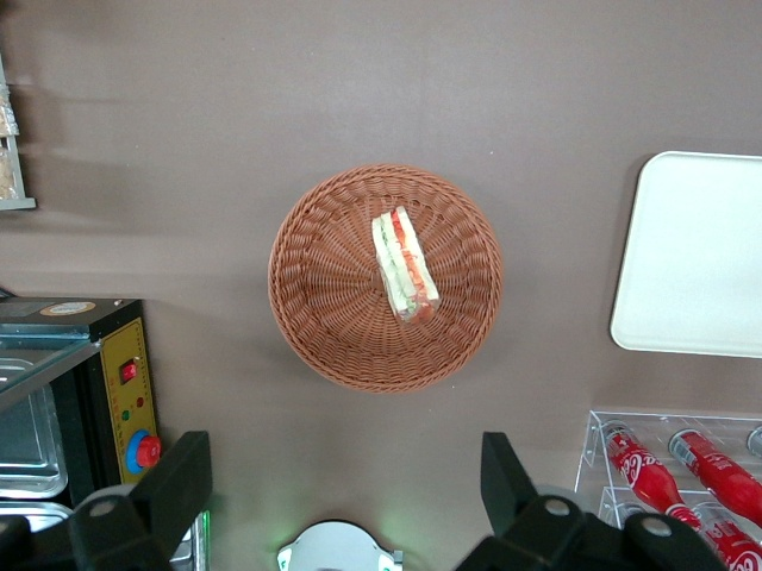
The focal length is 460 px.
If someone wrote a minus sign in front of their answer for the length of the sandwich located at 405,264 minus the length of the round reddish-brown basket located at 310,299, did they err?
no

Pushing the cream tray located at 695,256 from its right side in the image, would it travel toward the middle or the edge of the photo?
the middle

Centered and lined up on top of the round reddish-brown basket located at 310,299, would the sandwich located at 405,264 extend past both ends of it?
no

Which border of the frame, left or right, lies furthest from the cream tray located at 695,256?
left

